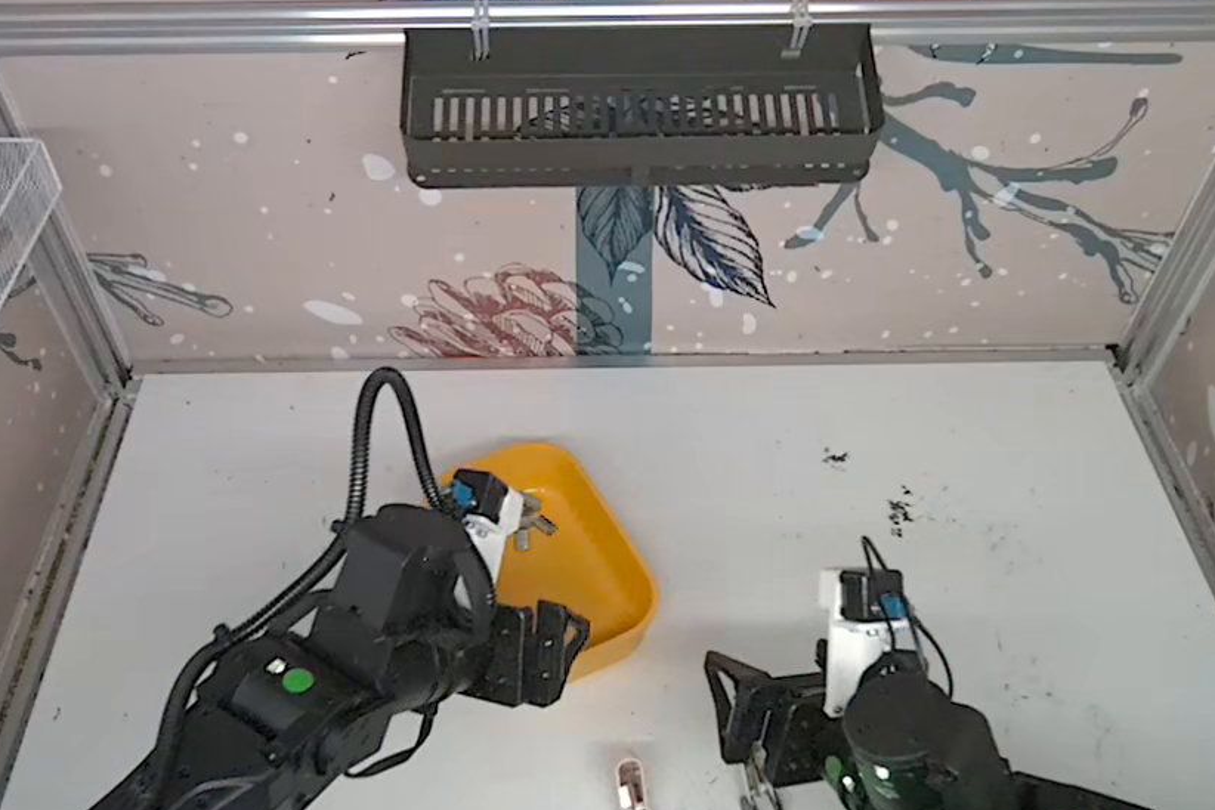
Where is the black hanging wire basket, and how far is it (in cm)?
(801, 104), 95.2 cm
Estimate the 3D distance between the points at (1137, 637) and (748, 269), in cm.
53.8
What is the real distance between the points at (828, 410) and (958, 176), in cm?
27.8
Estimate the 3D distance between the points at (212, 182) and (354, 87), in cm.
19.2
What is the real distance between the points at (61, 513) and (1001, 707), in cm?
97.7
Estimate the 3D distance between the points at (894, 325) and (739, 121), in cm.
32.9
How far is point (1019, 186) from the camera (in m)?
1.112
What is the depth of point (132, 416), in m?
1.207
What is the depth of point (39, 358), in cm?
114.6
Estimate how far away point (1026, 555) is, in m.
1.064
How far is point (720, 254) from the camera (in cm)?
118.2
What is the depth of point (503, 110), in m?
0.952
